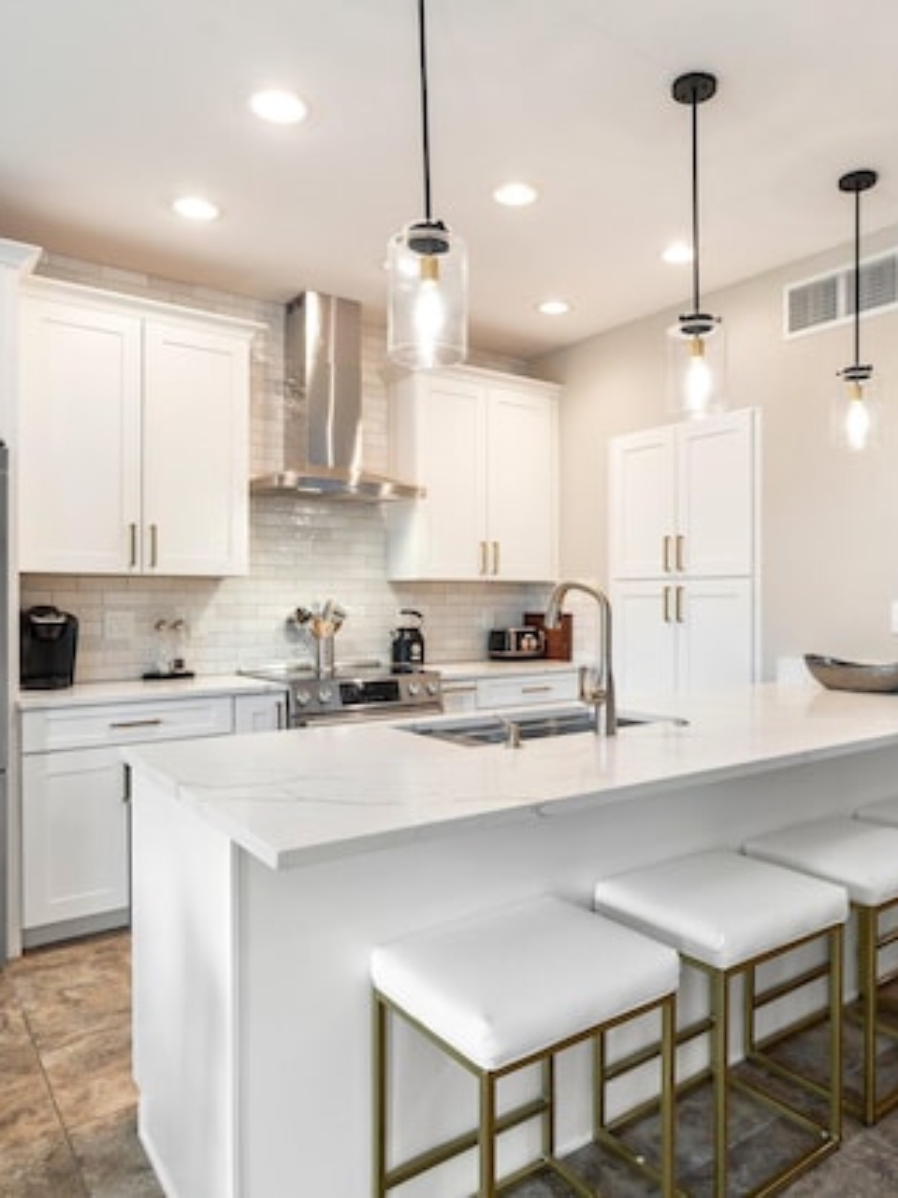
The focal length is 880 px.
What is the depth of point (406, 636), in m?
4.547
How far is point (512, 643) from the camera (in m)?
5.109
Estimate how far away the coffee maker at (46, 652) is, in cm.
342.4
